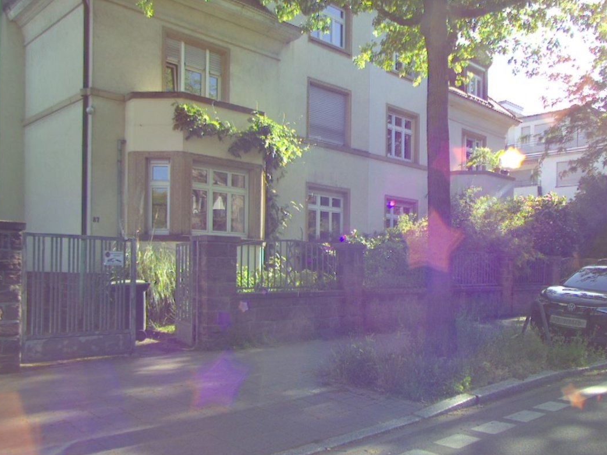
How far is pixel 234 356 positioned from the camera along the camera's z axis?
8316 mm

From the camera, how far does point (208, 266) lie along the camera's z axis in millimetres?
9186

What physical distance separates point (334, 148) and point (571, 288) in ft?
30.6

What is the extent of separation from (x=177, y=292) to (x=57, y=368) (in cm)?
325

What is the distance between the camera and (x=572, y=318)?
10960mm

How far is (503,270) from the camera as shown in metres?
16.2

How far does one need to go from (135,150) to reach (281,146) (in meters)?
3.71

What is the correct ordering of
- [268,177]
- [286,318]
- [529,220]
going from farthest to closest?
1. [529,220]
2. [268,177]
3. [286,318]

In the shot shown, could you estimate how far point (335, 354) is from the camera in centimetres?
855

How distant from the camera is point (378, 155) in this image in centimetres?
2054

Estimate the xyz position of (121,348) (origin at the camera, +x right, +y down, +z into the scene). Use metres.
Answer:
(-2.65, 1.69, 8.20)

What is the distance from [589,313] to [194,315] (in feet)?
24.2

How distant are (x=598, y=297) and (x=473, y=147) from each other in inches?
610

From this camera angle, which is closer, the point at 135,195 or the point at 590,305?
the point at 590,305

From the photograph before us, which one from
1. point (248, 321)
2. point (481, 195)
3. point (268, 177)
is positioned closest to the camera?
point (248, 321)

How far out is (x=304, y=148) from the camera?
708 inches

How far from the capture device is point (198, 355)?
8377 millimetres

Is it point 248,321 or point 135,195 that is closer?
point 248,321

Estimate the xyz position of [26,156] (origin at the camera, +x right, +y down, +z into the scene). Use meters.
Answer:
(-7.72, -1.91, 16.01)

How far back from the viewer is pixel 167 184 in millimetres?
13559

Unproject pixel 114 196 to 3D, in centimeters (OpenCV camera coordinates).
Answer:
(-443, -69, 1343)

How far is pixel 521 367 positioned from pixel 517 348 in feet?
2.85

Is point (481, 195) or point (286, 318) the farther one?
point (481, 195)
